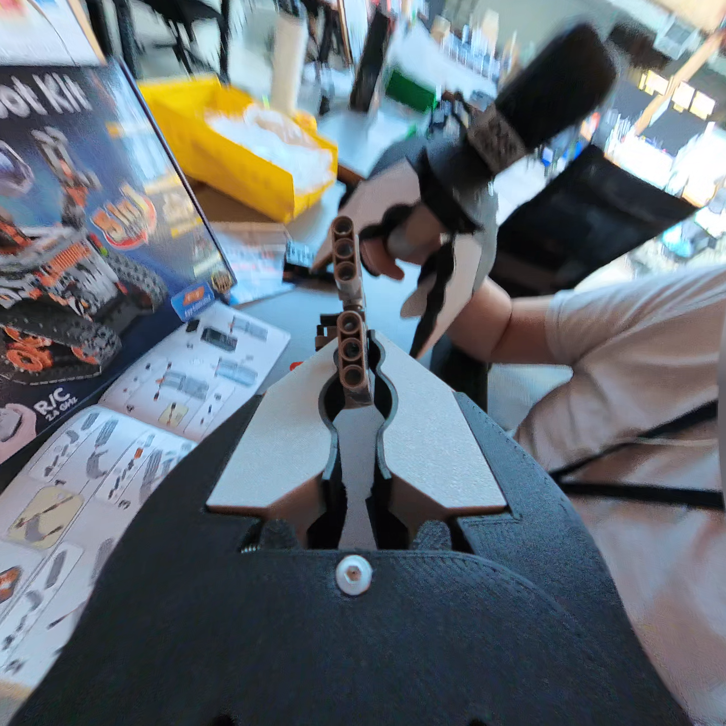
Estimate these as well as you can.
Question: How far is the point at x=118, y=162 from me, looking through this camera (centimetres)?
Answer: approximately 27.6 cm

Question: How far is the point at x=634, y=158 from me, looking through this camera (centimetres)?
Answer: approximately 375.1 cm

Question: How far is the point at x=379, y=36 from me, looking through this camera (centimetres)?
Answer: approximately 95.9 cm

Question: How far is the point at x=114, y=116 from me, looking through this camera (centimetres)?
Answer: approximately 27.0 cm

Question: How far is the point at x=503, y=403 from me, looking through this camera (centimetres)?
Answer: approximately 64.4 cm

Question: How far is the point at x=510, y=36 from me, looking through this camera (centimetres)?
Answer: approximately 466.1 cm

